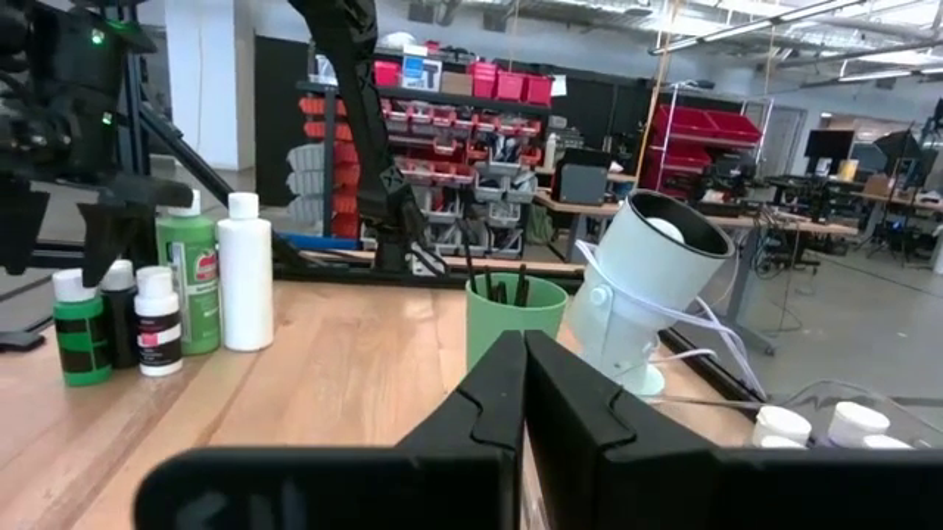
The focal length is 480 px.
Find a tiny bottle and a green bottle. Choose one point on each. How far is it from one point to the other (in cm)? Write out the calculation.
Tiny bottle: pixel (155, 301), depth ≈ 42.3 cm
Green bottle: pixel (77, 308), depth ≈ 39.8 cm
Difference across the image ≈ 4.9 cm
Depth difference = 42.3 − 39.8 = 2.5 cm
Total distance = √(difference across the image² + depth difference²) = √(4.9² + 2.5²) = 5.5 cm
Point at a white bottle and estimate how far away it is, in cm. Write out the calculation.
Position in the image: (243, 230)
Edge pixels: (242, 193), (249, 350)
Apparent size = √((249 − 242)² + (350 − 193)²) = 157 px
Physical size ≈ 16.3 cm
Depth = focal length × physical size ÷ apparent size = 480 × 16.3 ÷ 157 = 49.8 cm
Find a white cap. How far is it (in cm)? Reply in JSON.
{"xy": [859, 421], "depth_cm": 29.3}
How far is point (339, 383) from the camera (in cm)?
46.5
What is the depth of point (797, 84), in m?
4.733
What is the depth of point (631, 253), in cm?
43.3
